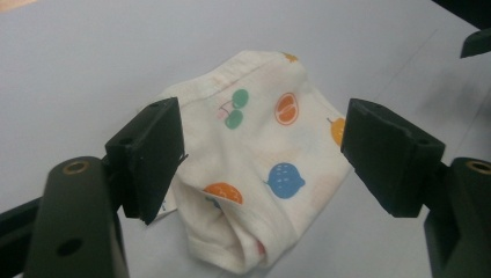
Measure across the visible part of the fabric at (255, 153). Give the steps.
Physical size ≈ 14.5 cm
Endpoints: (225, 63), (288, 248)
Size in pixels = √((288 - 225)² + (248 - 63)²) = 195 px
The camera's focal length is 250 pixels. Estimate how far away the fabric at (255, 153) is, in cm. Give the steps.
Depth = focal length · physical size / size in pixels = 250 · 14.5 / 195 = 18.6 cm
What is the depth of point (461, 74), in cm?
30.6
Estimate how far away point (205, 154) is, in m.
0.163
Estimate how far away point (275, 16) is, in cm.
29.2
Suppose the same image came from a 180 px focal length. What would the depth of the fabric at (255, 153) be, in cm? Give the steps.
Depth = focal length · physical size / size in pixels = 180 · 14.5 / 195 = 13.4 cm
